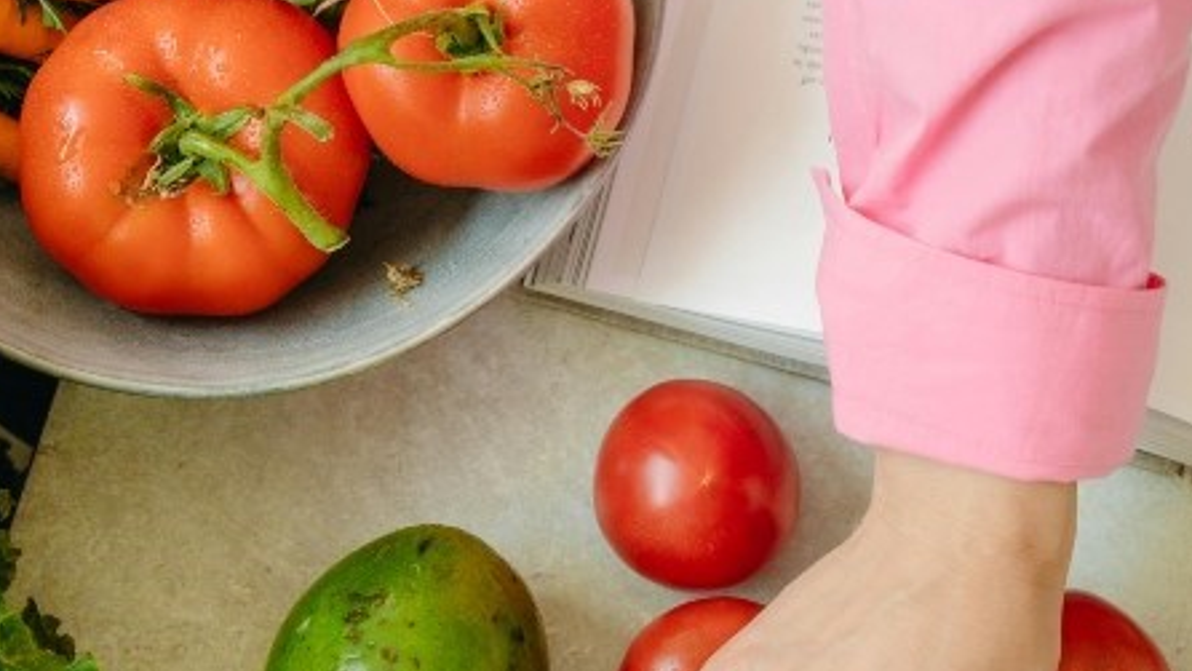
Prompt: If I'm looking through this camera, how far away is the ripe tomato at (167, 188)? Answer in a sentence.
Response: The ripe tomato at (167, 188) appears at a camera distance of 679mm.

